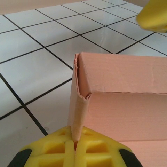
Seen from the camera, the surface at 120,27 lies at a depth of 39.1 cm.
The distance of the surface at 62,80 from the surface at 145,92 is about 16.0 cm.
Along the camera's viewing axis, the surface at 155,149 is 14.8 cm out.
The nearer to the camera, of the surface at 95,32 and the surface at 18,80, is the surface at 18,80.
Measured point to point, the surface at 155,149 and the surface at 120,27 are 33.2 cm apart.
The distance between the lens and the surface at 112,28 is 37.9 cm.
